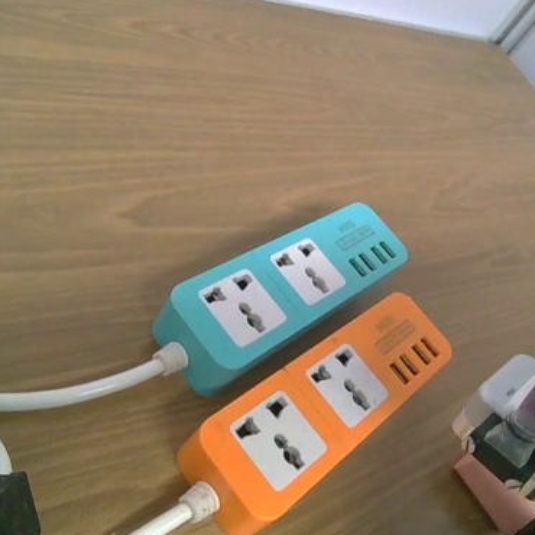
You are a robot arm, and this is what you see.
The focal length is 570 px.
TCP approach offset of the teal power strip at x=234, y=313:
16.7 cm
TCP approach offset of the orange power strip at x=263, y=450:
11.5 cm
the teal power strip at x=234, y=313 side-to-side offset relative to the gripper:
left: 2.5 cm
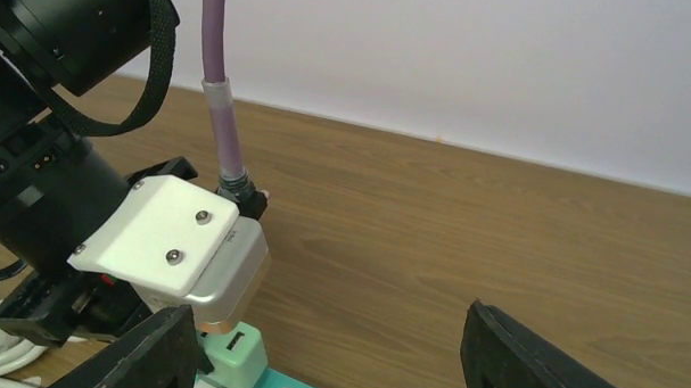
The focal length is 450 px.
TCP approach offset of the plug at x=237, y=353:
10.5 cm
the plug at x=237, y=353 side-to-side offset relative to the gripper:
left: 5.1 cm
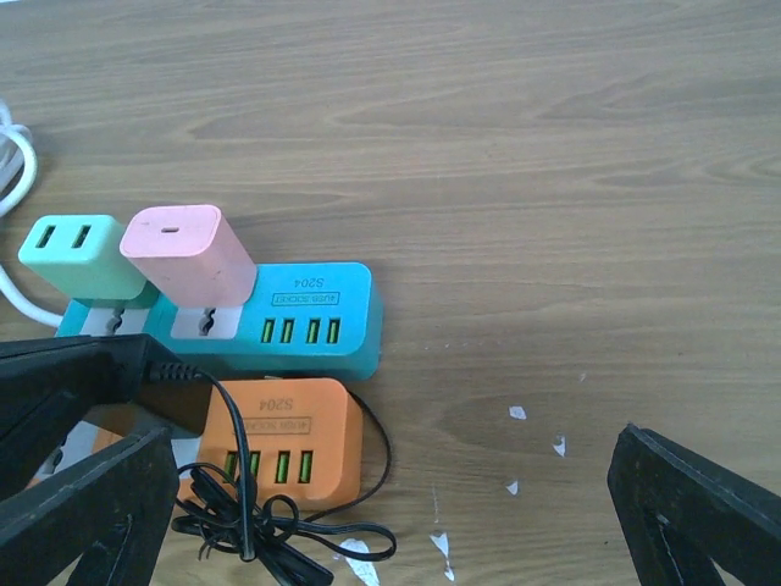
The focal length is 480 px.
TCP approach offset of the orange socket strip at x=302, y=421:
8.0 cm
the orange socket strip at x=302, y=421 side-to-side offset relative to the gripper:
left: 3.7 cm
